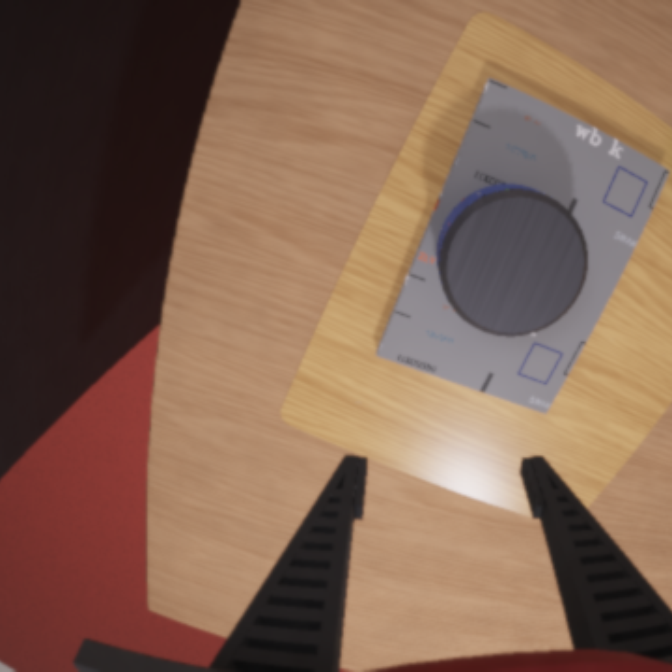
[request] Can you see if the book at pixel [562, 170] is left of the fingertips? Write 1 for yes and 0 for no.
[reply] 0
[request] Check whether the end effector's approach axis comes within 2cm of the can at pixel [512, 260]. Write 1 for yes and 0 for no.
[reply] 0
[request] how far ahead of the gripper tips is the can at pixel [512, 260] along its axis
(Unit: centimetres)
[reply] 15.5cm ahead.
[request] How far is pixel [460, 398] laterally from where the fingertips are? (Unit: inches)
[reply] Roughly 1.1in right for pixel [460, 398].
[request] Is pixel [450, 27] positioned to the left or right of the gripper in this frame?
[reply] Right, judging by the image.
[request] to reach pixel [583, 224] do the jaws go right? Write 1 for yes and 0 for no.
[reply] 1
